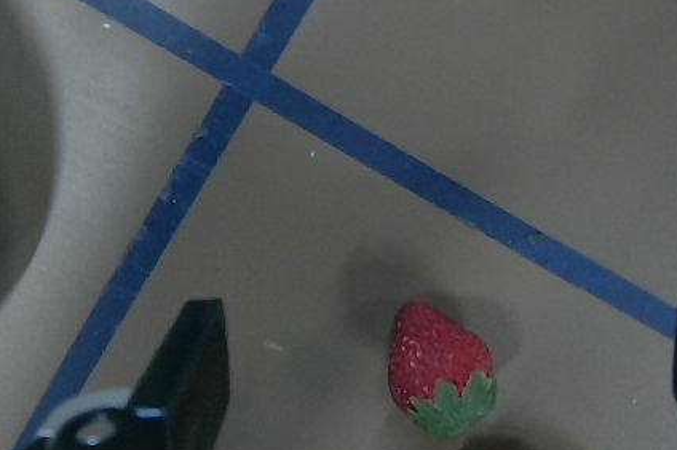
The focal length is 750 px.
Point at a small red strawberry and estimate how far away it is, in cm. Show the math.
Location: (439, 363)
Edges: (391, 345), (491, 408)
Size in the image = √((491 - 391)² + (408 - 345)²) = 118 px
Actual size ≈ 3.4 cm
Depth = focal length · actual size / size in the image = 750 · 3.4 / 118 = 21.6 cm
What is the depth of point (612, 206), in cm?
22.8
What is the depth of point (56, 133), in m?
0.218
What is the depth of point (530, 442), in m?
0.251
